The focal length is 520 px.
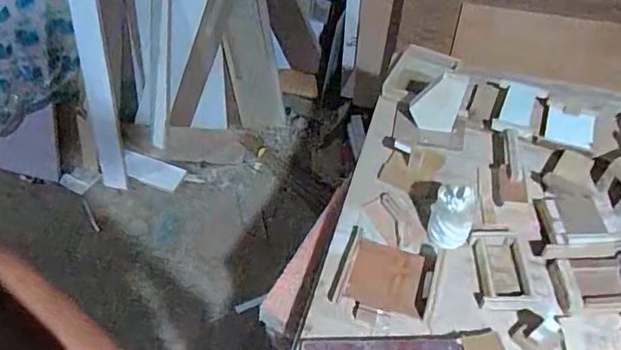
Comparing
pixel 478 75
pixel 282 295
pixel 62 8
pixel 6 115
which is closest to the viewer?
pixel 282 295

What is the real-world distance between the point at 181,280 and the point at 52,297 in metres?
1.279

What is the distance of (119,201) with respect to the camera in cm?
185.9

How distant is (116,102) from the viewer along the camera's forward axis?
6.465ft

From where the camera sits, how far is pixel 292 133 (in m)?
2.024

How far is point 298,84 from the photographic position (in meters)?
2.052

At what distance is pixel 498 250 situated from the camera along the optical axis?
0.822 metres

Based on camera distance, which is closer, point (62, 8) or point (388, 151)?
point (388, 151)

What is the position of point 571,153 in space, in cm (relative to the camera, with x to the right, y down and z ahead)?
(45.7, -3.8, 91.4)

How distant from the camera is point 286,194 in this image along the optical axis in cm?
181.4

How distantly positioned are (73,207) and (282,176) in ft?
2.510

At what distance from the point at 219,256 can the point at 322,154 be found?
20.35 inches

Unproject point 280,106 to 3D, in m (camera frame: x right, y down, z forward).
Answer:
(-0.119, -0.273, 2.094)

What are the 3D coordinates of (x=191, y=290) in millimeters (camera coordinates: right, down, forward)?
(-376, 361, 1643)

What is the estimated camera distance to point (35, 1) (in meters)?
1.785

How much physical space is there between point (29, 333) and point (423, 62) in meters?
0.891

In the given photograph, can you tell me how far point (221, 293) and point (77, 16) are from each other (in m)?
1.031

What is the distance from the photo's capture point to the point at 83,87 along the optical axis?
1.886m

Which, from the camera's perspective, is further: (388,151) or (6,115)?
(6,115)

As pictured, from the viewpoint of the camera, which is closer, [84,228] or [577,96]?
[577,96]

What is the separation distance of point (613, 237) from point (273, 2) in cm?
145.0

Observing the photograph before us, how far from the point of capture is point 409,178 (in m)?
0.917

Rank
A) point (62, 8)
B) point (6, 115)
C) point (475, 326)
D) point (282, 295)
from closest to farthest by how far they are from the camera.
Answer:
1. point (475, 326)
2. point (282, 295)
3. point (62, 8)
4. point (6, 115)
